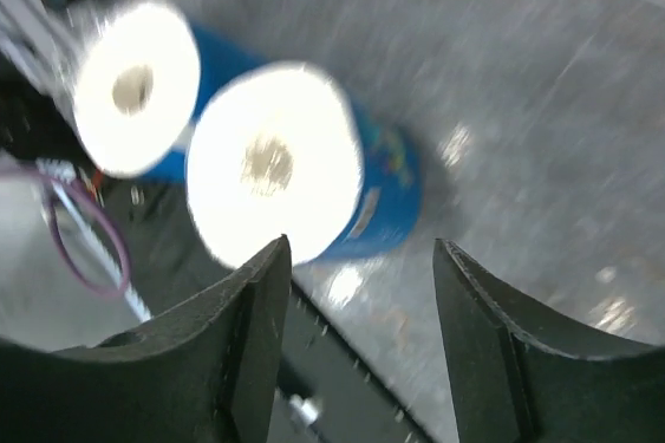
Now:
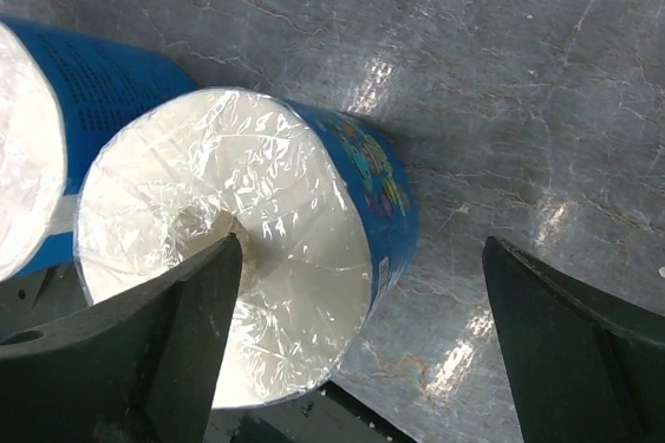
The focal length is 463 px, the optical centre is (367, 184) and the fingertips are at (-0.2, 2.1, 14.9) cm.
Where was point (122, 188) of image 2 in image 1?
[223, 121]
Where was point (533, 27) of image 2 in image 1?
[528, 74]
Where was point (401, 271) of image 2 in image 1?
[396, 233]
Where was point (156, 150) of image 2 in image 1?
[250, 99]
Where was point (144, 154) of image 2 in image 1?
[242, 100]
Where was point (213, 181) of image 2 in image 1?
[279, 123]
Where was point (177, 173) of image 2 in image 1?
[259, 115]
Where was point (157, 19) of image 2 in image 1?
[271, 34]
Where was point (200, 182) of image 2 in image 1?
[271, 123]
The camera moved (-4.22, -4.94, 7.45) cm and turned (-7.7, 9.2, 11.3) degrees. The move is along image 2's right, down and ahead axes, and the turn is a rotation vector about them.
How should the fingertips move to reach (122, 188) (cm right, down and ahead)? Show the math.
Same point in image 1: (223, 121)
Lens distortion: small
Corrected for the turn = (223, 121) rotated by (7.7, -9.2, -11.3) degrees = (115, 90)
Disparity in y = 90 - 188 = -98 px
Pixels from centre = 90 - 184 = -94 px
Depth = (focal length · move down - pixels from centre · move ahead) / disparity = (463 · (-4.94) - (-94) · 7.45) / (-98) = (-2287.22 - (-700.3)) / (-98) = -1586.92 / (-98) = 16.2 cm
Right of the camera = (x - centre x) · depth / focal length = (122 - 367) · 16.2 / 463 = -8.6 cm
Down from the camera = (y - centre y) · depth / focal length = (188 - 184) · 16.2 / 463 = 0.1 cm
Offset = (right, down, depth) - fingertips = (-8.6, 0.1, 16.2) - (-0.2, 2.1, 14.9) = (-8.4, -2.0, 1.3) cm
If I closed now, would that point be between the fingertips? no
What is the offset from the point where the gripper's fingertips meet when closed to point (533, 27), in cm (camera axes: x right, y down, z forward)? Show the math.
Same point in image 1: (528, 74)
Lens distortion: small
Corrected for the turn = (528, 74) rotated by (7.7, -9.2, -11.3) degrees = (424, -11)
Disparity in x = 424 - 533 = -109 px
Pixels from centre = 424 - 367 = 57 px
Depth = (focal length · move right - pixels from centre · move ahead) / disparity = (463 · (-4.22) - 57 · 7.45) / (-109) = (-1953.86 - 424.65) / (-109) = -2378.51 / (-109) = 21.8 cm
Right of the camera = (x - centre x) · depth / focal length = (533 - 367) · 21.8 / 463 = 7.8 cm
Down from the camera = (y - centre y) · depth / focal length = (27 - 184) · 21.8 / 463 = -7.4 cm
Offset = (right, down, depth) - fingertips = (7.8, -7.4, 21.8) - (-0.2, 2.1, 14.9) = (8.0, -9.5, 6.9) cm
If I closed now, would that point be between the fingertips? no
